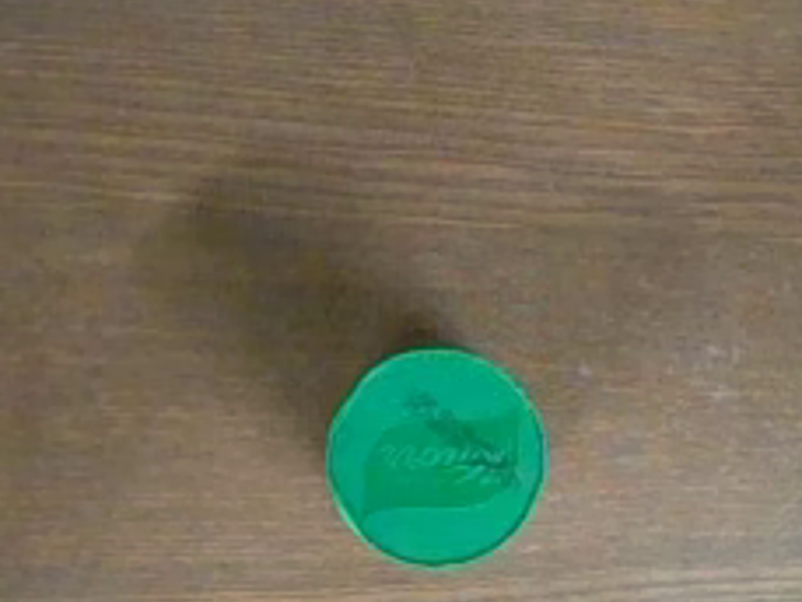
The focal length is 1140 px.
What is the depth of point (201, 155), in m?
0.414
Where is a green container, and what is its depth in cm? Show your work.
Location: (436, 456)
Opposite edges: (327, 458), (544, 458)
Apparent size = 544 - 327 = 217 px
Real size ≈ 6.4 cm
Depth = focal length × real size / apparent size = 1140 × 6.4 / 217 = 33.6 cm
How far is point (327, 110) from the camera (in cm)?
42.2
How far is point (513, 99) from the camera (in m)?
0.432
